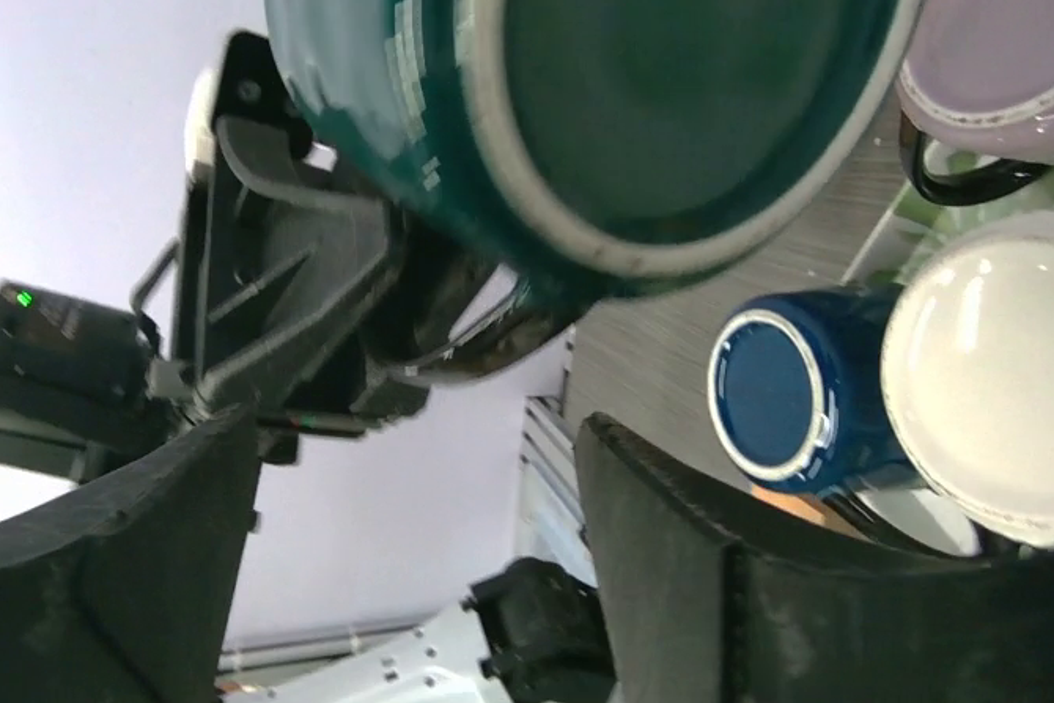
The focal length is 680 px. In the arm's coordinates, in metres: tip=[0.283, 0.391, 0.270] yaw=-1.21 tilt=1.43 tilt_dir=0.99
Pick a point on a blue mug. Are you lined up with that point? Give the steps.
Blue mug: pixel (806, 436)
Spot straight below the gripper: (952, 414)
Error right in the image ≈ -0.068 m
Error up in the image ≈ -0.012 m
Image right, in the arm's axes = (cos(yaw), sin(yaw)) = (cos(-1.21), sin(-1.21)) = (0.353, -0.936)
Image up, in the arm's axes = (-sin(yaw), cos(yaw)) = (0.936, 0.353)
Move = error right × image right + error up × image up = -0.068 × (0.353, -0.936) + (-0.012) × (0.936, 0.353) = (-0.035, 0.059) m
Goal = tip + move = (0.283, 0.391) + (-0.035, 0.059) = (0.248, 0.450) m
Distance to move = √((-0.035)² + 0.059²) = 0.069 m
Lined up (within 0.02 m)? 0.069 ≥ 0.02, so no
